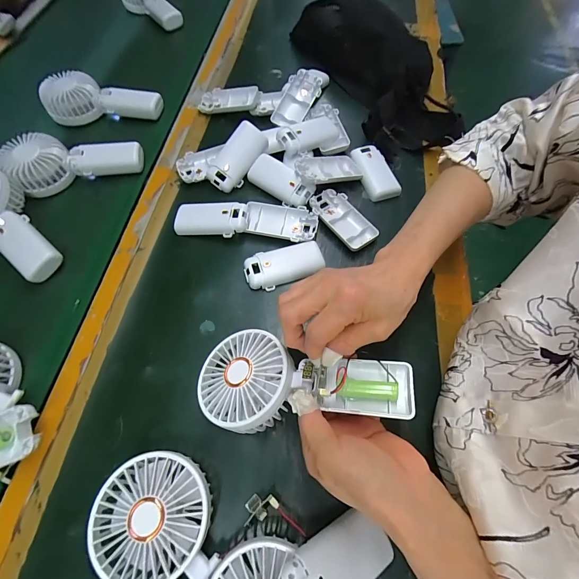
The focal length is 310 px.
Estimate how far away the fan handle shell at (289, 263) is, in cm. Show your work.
Edges: (246, 280), (320, 250)
Real span ≈ 9.6 cm
Span in the image = sqrt((320 - 246)^2 + (280 - 250)^2) = 80 px
Depth = focal length * real span / span in the image = 310 * 9.6 / 80 = 37.2 cm
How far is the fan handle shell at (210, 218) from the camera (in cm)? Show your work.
Edges: (174, 220), (246, 219)
Real span ≈ 9.1 cm
Span in the image = sqrt((246 - 174)^2 + (220 - 219)^2) = 72 px
Depth = focal length * real span / span in the image = 310 * 9.1 / 72 = 39.2 cm
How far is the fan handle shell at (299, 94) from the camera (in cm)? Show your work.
Edges: (317, 69), (278, 126)
Real span ≈ 10.4 cm
Span in the image = sqrt((317 - 278)^2 + (126 - 69)^2) = 69 px
Depth = focal length * real span / span in the image = 310 * 10.4 / 69 = 46.7 cm
